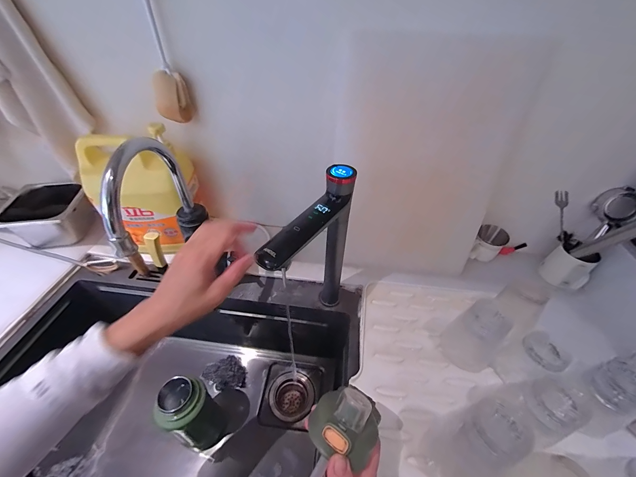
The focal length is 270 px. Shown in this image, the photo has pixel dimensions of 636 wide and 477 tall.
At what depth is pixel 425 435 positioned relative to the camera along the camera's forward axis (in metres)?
0.418

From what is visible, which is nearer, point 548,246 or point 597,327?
point 597,327

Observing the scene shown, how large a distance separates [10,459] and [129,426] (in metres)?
0.485

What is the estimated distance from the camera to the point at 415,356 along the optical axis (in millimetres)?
507

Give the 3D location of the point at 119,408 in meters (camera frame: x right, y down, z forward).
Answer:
(-0.447, 0.381, 0.617)

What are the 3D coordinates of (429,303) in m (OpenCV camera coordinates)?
(0.239, 0.139, 0.591)

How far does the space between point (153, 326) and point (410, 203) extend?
550mm

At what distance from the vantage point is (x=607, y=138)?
1.892ft

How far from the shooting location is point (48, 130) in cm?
57.9

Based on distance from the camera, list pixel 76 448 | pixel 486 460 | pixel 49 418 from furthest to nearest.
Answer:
pixel 76 448 > pixel 486 460 > pixel 49 418

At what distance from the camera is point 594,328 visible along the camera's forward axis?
52.7 centimetres

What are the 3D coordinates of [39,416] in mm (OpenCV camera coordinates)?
(-229, 146, 226)

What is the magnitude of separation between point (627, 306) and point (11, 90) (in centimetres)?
116.7

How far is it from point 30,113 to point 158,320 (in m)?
0.579

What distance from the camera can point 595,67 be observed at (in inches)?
22.25

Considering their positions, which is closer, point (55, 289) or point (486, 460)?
point (486, 460)

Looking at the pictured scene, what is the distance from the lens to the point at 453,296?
59.6cm

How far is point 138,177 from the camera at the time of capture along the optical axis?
540 mm

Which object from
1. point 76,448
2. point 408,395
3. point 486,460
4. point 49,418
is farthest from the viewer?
point 76,448

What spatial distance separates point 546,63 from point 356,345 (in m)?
0.590

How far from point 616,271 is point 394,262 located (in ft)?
1.362

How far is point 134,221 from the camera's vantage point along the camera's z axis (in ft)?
1.918

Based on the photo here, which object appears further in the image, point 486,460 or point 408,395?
point 408,395
